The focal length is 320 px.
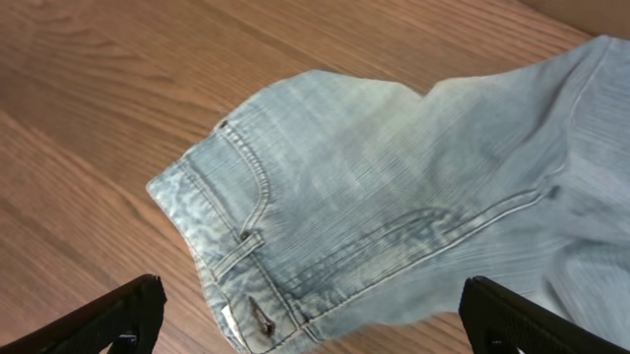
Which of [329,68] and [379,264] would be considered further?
[329,68]

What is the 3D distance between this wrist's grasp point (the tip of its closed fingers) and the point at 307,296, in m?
0.20

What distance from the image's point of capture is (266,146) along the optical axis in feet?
1.01

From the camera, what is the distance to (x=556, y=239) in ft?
0.91

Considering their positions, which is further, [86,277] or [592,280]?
[86,277]

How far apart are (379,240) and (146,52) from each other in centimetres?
30.6

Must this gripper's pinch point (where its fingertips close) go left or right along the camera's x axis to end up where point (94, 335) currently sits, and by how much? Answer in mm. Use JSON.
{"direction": "left", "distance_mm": 45}

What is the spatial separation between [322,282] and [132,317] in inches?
8.53

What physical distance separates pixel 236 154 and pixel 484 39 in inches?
10.71

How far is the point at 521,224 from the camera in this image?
27.9 centimetres

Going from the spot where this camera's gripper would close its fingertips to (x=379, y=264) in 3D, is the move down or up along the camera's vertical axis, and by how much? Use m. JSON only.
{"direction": "down", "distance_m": 0.042}

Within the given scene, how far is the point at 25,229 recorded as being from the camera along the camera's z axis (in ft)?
1.02

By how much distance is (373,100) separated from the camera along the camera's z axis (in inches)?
12.31

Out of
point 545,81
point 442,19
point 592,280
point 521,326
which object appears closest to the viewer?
point 521,326

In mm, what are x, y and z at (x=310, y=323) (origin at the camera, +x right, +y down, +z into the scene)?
(-1, 128, 277)

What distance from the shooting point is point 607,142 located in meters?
0.28

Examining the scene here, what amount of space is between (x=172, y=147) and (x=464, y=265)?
11.57 inches

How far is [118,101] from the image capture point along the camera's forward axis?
32.8 centimetres

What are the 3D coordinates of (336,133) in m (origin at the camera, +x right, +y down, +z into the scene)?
(0.023, -0.041, 0.308)

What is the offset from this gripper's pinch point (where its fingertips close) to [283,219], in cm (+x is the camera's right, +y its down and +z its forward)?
(-2.6, 0.5, 19.7)

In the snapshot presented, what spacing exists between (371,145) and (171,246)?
211mm

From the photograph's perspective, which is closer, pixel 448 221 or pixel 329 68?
pixel 448 221

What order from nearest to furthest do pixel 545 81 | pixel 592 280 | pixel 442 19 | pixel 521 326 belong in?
pixel 521 326
pixel 592 280
pixel 545 81
pixel 442 19

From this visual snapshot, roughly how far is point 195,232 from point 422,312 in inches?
8.52

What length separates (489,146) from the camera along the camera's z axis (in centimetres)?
29.0

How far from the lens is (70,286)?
11.75 inches

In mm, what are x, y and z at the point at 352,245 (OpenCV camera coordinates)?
(36, 62, 284)
